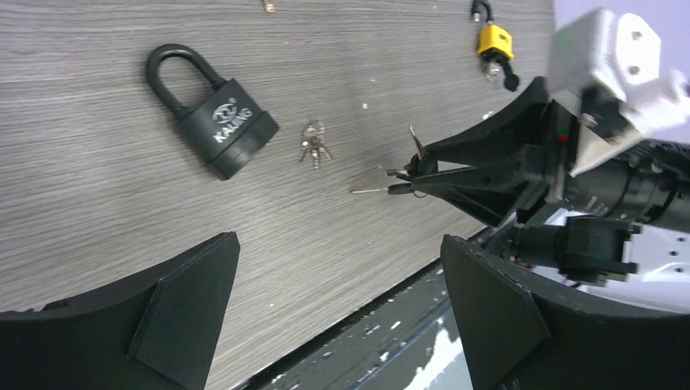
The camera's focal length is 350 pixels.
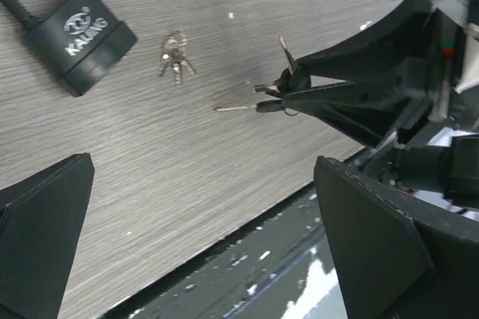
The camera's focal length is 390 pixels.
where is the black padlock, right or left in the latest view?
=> Left.
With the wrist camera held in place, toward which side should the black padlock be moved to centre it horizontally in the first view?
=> Right.
